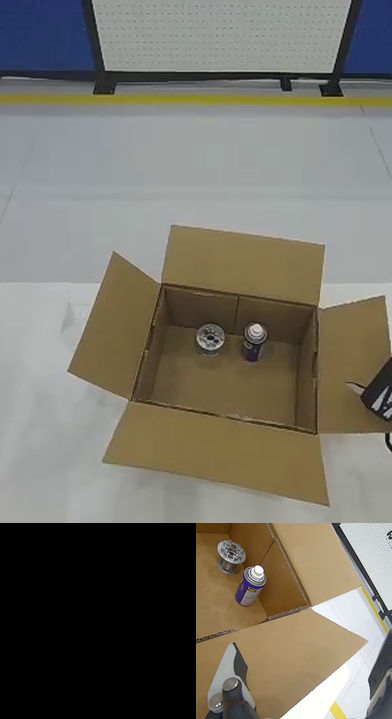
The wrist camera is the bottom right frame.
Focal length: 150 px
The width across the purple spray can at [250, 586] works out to 4.3 centimeters.
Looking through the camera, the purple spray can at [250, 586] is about 29.1 centimeters away.
